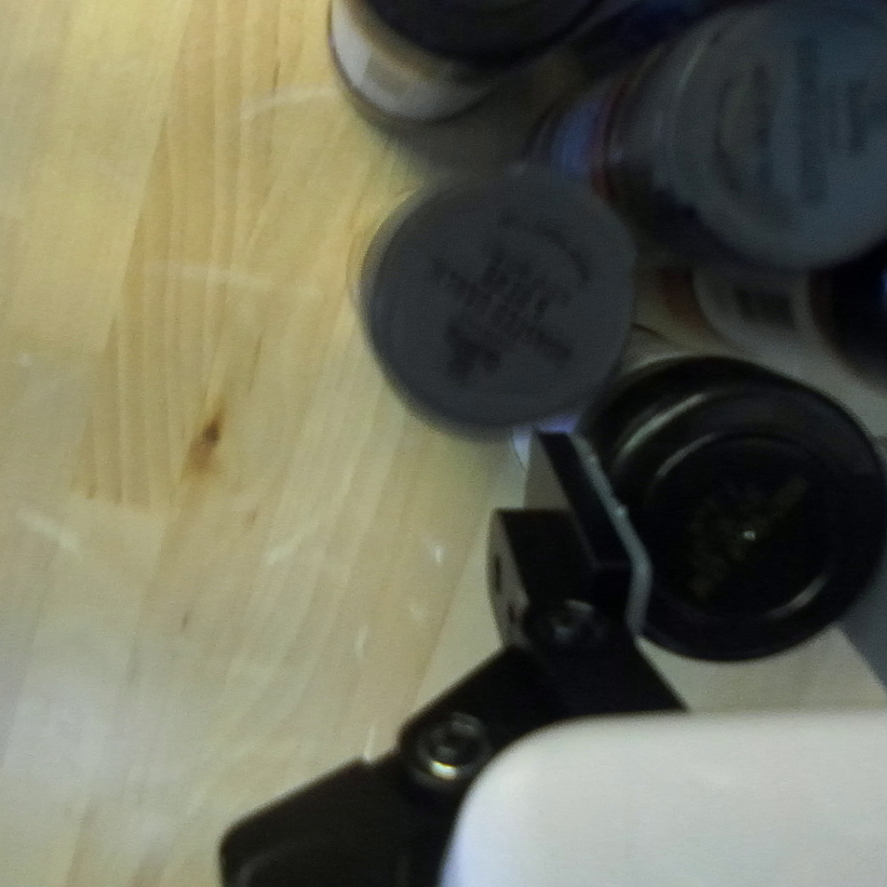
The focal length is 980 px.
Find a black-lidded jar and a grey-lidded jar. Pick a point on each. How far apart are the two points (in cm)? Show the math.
Black-lidded jar: pixel (738, 511), depth ≈ 15.4 cm
Grey-lidded jar: pixel (499, 299), depth ≈ 15.2 cm
Offset in the image plane ≈ 5.0 cm
Depth offset = 15.4 - 15.2 = 0.2 cm
Distance = √(offset in the image plane² + depth offset²) = √(5.0² + 0.2²) = 5.0 cm
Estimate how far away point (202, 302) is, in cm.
26.2
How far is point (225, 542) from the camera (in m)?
0.279
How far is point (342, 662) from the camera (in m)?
0.290
